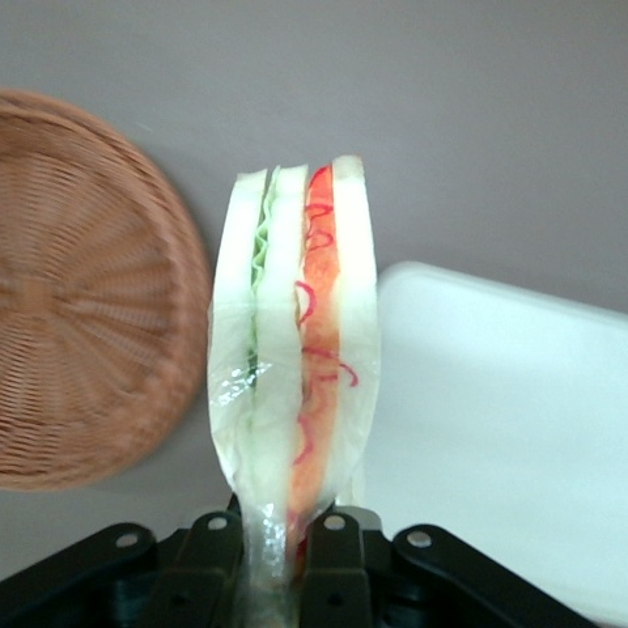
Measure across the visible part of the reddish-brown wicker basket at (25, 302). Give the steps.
Actual size ≈ 28.2 cm
Edge pixels: (58, 102), (58, 488)
Size in pixels = 488 − 102 = 386 px
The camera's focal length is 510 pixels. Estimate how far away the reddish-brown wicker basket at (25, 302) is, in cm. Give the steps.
Distance from the camera = focal length × actual size ÷ size in pixels = 510 × 28.2 ÷ 386 = 37.3 cm
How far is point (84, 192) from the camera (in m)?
0.389
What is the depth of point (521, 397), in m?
0.426
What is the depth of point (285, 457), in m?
0.122
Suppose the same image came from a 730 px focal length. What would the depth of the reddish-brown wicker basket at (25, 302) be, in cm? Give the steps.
Distance from the camera = focal length × actual size ÷ size in pixels = 730 × 28.2 ÷ 386 = 53.3 cm
